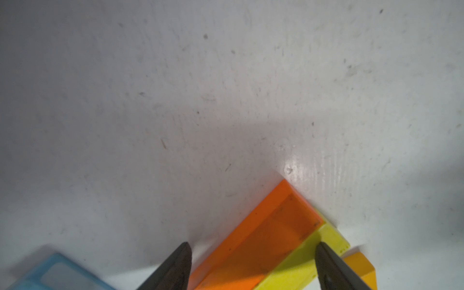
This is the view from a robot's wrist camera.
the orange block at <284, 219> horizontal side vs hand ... right
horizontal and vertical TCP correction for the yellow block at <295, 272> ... 0.030m to the right / 0.013m down
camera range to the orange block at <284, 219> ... 0.087m
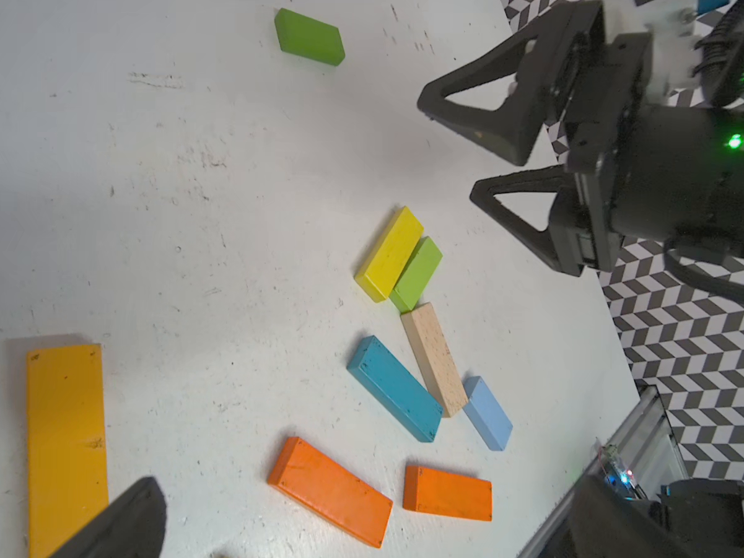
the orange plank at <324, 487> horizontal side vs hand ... left
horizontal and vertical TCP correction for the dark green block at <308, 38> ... 0.033m to the left / 0.078m up
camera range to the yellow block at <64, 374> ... 0.197m
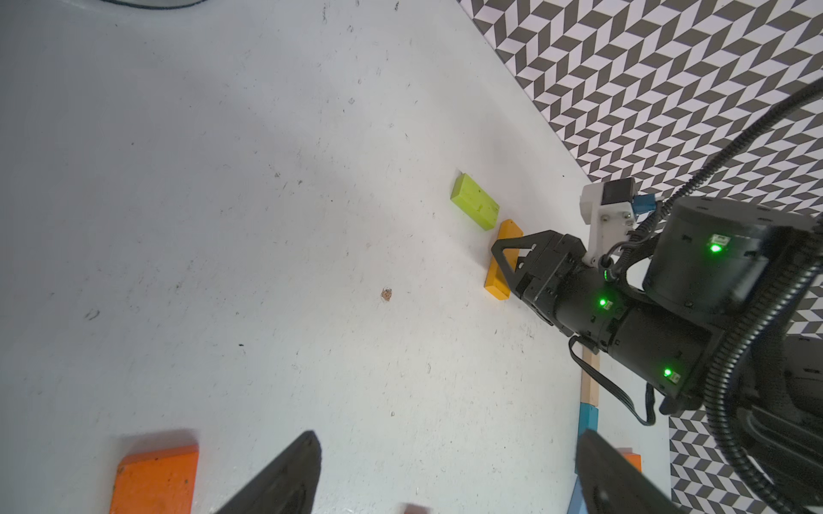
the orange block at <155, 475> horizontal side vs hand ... left
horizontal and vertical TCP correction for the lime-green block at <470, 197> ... 0.042m to the right / 0.013m up
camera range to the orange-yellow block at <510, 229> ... 0.360m
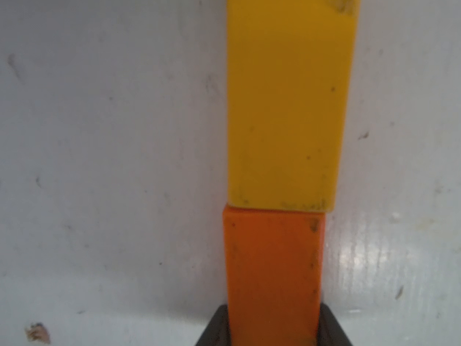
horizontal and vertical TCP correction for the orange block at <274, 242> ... 0.004m to the right / 0.038m up
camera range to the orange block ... 0.071m
